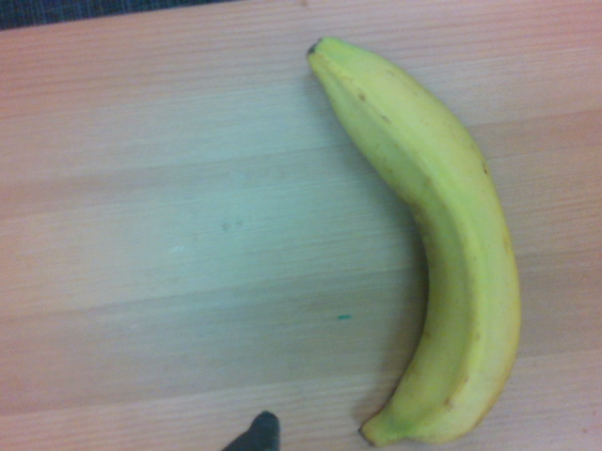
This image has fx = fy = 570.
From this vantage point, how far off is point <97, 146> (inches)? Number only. 10.0
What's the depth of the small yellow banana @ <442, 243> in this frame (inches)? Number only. 8.7
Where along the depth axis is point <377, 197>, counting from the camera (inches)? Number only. 9.9
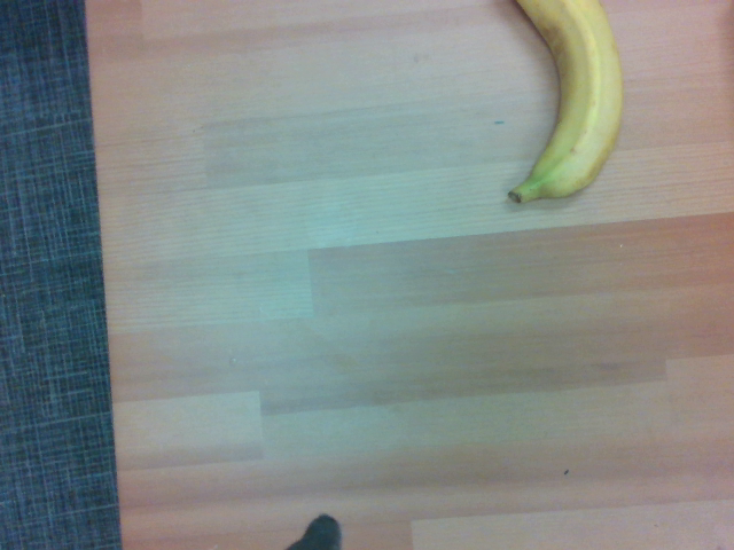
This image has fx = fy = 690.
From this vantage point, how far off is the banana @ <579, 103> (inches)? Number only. 16.5
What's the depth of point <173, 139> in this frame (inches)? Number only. 18.0
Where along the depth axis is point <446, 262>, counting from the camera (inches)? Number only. 17.6
